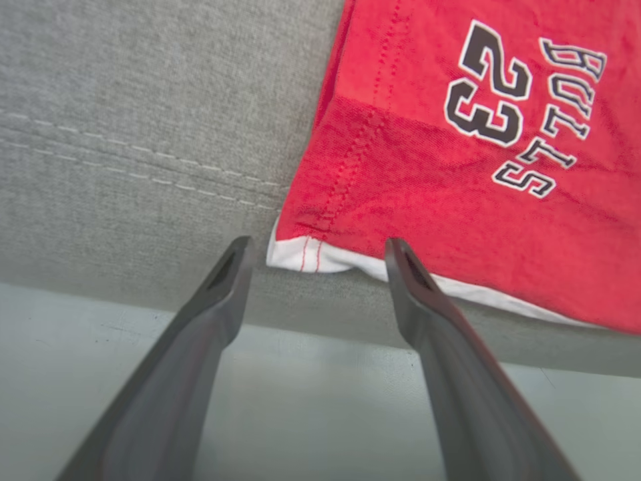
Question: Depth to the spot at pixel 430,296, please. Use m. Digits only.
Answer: 0.080

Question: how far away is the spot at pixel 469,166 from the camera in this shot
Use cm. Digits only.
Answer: 10.8

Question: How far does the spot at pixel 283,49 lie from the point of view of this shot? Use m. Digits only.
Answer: 0.090

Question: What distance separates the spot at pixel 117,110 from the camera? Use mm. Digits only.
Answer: 84

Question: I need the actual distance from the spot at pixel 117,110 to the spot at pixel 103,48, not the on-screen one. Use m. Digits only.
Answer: 0.015

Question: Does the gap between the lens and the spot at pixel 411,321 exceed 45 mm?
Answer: Yes.

